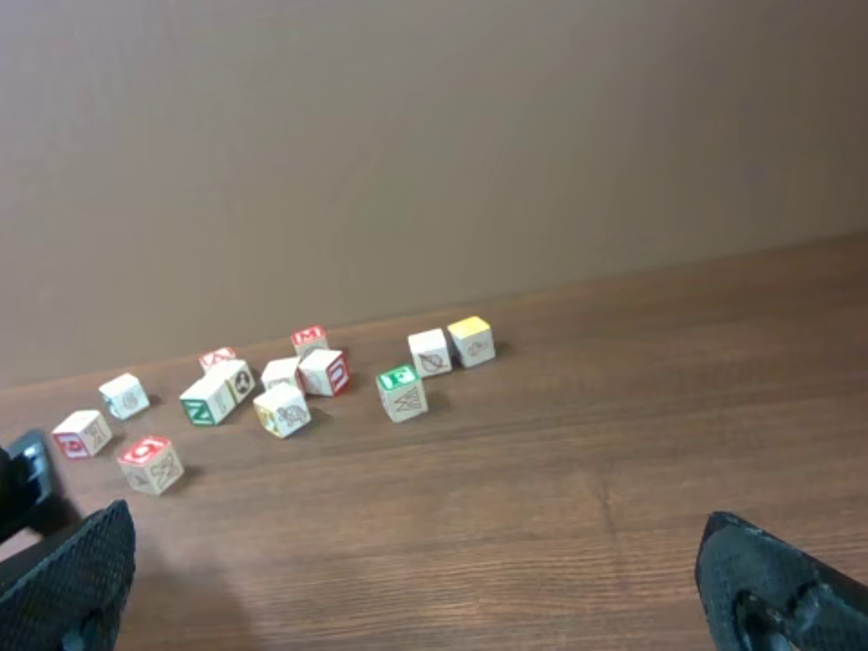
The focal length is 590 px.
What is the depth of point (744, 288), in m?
0.529
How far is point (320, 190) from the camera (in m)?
0.587
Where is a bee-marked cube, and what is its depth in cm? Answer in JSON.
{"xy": [150, 462], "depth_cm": 43.2}
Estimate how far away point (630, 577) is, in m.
0.292
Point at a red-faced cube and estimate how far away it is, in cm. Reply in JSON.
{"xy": [82, 434], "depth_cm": 50.3}
